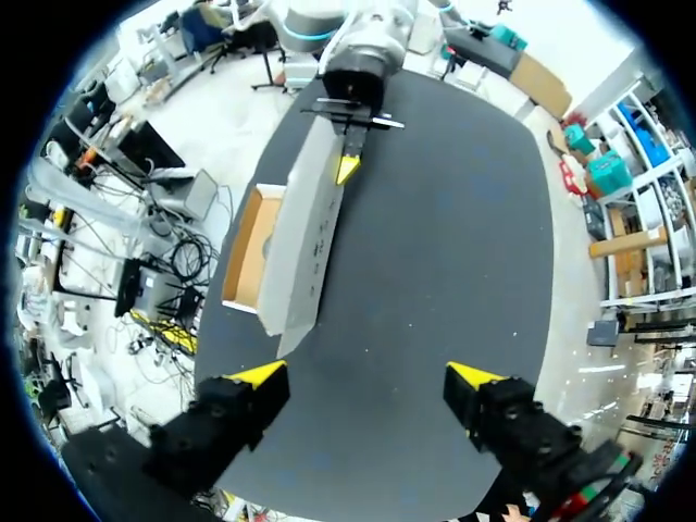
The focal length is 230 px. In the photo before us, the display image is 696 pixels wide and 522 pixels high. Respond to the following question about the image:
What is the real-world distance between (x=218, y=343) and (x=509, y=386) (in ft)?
1.31

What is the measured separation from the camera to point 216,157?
1.15 m

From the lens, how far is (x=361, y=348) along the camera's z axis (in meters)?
0.34

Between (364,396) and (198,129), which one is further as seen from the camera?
(198,129)

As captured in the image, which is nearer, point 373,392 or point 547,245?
point 373,392

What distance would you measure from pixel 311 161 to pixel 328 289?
0.22m

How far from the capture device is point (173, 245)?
2.948 feet

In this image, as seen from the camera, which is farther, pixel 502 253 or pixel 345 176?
pixel 502 253

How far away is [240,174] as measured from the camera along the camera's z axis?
3.764ft

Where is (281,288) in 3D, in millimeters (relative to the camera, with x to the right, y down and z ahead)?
(-62, 7, 164)

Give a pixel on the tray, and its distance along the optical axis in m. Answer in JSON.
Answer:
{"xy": [241, 248], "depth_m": 0.329}

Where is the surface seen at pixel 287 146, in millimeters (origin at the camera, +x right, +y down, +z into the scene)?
(-152, -266, 382)

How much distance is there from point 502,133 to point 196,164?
1759 mm

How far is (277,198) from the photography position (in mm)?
359

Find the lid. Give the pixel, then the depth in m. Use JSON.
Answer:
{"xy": [305, 235], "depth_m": 0.186}

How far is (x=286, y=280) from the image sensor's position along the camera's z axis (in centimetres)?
17.1

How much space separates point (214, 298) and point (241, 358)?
0.11m

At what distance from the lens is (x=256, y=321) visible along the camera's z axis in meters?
0.33

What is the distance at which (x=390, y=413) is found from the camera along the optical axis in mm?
333
